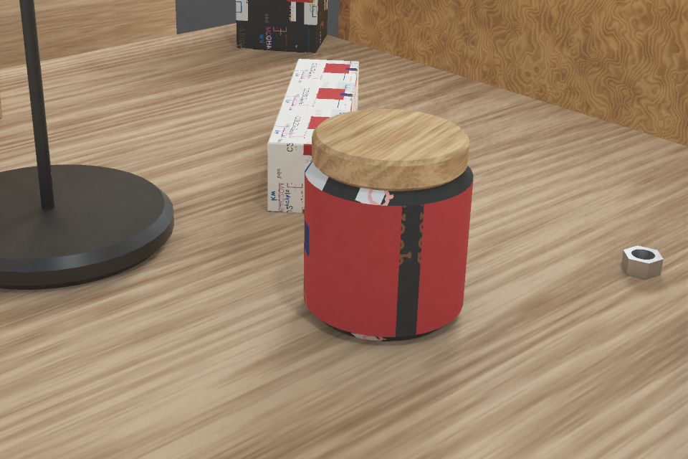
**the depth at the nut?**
0.591 m

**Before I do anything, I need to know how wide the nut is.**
0.021 m

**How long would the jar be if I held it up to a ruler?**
0.117 m

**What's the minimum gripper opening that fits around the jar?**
0.079 m

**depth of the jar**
0.495 m

